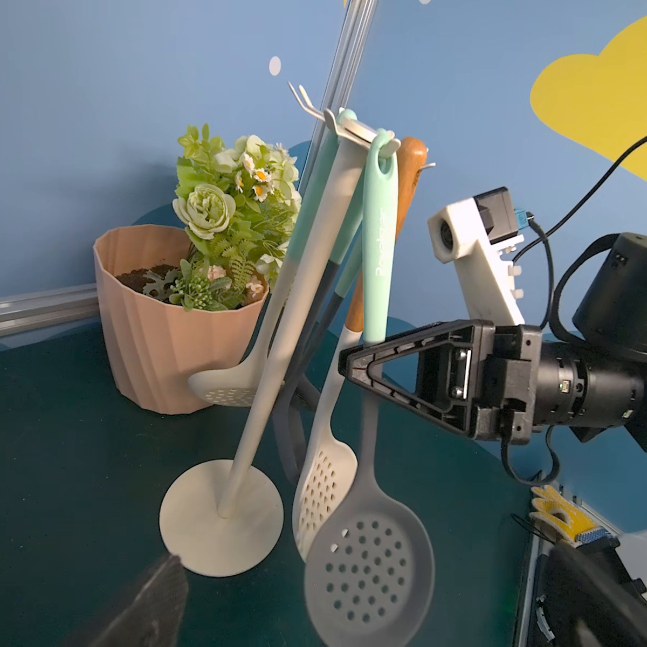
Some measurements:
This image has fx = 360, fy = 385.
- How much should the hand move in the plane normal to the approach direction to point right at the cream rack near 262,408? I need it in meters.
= left by 0.090 and down by 0.104
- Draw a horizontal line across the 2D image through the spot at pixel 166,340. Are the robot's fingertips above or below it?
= below
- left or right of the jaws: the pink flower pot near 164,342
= left
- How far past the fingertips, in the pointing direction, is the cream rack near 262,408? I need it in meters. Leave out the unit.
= 0.211
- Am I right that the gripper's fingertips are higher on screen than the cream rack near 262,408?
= no
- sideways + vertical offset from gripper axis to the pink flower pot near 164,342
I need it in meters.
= left by 0.221 and down by 0.086
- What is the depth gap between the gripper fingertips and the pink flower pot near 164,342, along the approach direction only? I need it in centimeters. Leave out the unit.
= 30.5
